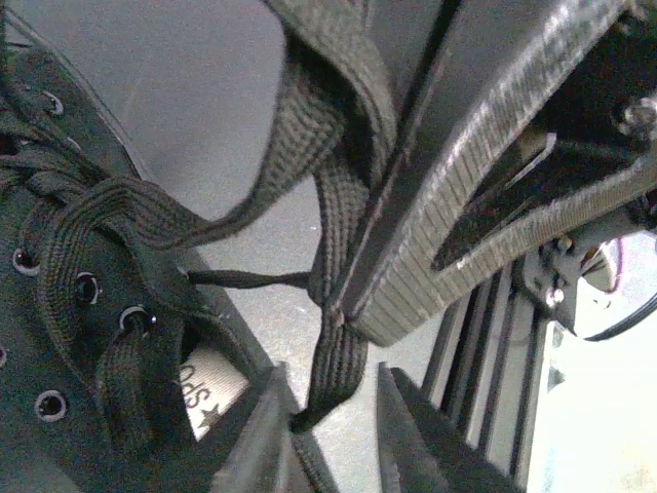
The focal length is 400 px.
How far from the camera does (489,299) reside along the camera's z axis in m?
0.291

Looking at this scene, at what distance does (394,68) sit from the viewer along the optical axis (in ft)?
0.200

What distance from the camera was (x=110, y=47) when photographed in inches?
7.54

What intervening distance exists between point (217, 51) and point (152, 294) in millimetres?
169

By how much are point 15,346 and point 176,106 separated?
137 mm

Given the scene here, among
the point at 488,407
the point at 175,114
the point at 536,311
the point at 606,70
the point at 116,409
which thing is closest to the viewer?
the point at 606,70

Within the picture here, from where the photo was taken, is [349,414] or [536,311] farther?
[536,311]

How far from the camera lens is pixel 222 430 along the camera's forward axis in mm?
62

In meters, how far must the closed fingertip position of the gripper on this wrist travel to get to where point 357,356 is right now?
0.030

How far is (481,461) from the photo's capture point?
0.054m

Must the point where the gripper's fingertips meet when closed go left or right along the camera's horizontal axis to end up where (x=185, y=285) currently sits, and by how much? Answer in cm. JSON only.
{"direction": "left", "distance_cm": 4.2}

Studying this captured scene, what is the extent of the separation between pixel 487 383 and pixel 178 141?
232 mm

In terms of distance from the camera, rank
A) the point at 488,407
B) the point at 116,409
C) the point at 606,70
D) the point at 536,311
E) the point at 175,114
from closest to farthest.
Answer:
the point at 606,70
the point at 116,409
the point at 175,114
the point at 488,407
the point at 536,311

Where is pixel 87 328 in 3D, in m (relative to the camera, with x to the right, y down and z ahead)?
(-0.067, 0.022, 0.110)

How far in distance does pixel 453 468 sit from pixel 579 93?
0.071m

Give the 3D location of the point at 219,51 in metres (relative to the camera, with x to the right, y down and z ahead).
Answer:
(-0.063, -0.112, 0.227)

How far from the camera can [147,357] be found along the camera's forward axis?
111 millimetres

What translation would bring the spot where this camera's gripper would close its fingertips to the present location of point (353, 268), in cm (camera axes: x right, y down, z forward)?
(0.3, -3.0, -3.5)

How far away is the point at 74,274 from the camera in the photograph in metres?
0.109

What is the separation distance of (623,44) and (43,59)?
0.164 metres

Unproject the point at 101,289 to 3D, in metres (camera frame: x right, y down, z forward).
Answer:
(-0.064, 0.011, 0.113)

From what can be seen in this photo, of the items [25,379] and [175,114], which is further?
[175,114]

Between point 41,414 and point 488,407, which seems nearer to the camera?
point 41,414

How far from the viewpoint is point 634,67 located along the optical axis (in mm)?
67

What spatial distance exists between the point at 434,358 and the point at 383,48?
0.215 m

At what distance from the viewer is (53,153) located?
122 mm

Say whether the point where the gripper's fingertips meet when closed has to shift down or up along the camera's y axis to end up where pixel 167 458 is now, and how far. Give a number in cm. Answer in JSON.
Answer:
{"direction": "down", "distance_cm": 2.2}
